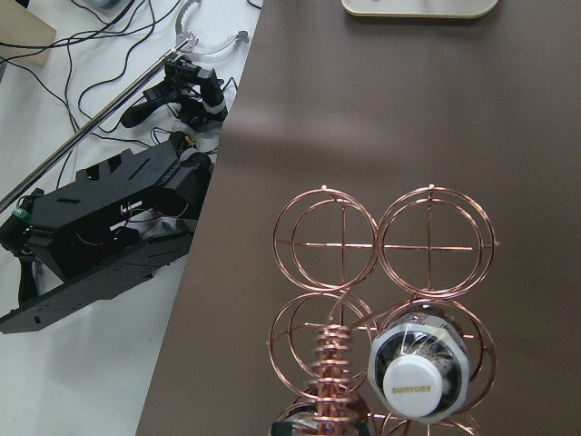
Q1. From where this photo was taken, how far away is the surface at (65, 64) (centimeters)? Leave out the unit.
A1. 93.2

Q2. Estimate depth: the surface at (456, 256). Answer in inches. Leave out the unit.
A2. 21.0

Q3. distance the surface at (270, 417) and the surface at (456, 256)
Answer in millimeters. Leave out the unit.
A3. 326

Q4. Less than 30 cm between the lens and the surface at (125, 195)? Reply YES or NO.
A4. NO.

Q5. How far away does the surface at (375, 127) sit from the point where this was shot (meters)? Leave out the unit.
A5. 0.592

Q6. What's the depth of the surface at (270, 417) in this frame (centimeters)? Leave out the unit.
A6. 57.0

